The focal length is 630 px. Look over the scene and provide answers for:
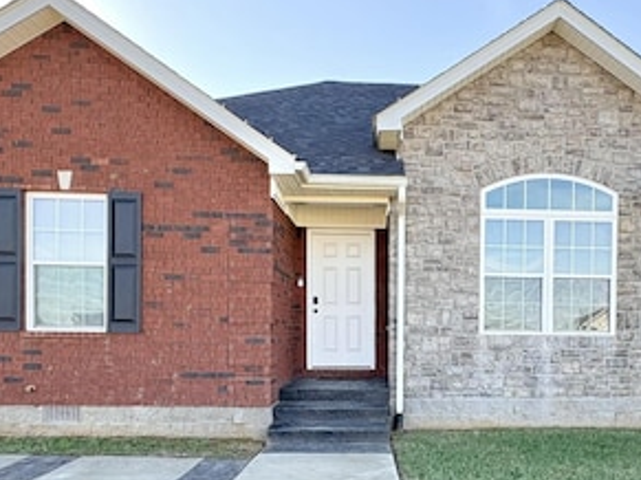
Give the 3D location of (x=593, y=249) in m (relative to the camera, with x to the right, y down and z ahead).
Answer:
(3.86, 0.13, 8.53)

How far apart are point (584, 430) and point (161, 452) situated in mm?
5485

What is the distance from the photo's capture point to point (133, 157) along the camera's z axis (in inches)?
339

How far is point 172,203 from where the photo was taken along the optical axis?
8481 millimetres

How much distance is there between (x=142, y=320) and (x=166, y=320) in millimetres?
293

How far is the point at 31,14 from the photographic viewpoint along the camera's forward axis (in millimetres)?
8513

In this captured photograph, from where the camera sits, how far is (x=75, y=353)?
27.6ft

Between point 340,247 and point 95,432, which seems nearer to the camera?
point 95,432

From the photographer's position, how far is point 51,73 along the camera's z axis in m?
8.84

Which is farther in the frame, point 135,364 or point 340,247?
point 340,247

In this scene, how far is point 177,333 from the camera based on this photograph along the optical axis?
831cm

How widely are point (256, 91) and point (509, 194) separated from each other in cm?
576

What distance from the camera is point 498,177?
28.6ft

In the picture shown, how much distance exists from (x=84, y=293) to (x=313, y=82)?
21.7ft

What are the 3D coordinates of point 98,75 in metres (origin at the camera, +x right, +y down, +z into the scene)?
(-2.64, -1.92, 8.78)

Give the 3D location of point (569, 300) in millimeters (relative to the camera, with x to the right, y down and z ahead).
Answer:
(3514, 842, 8465)

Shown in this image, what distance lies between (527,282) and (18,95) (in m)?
6.89

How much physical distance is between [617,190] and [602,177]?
0.29 m

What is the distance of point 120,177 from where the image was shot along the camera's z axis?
8.61 metres

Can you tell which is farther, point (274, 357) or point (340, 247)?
point (340, 247)

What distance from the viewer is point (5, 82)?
8.89 meters
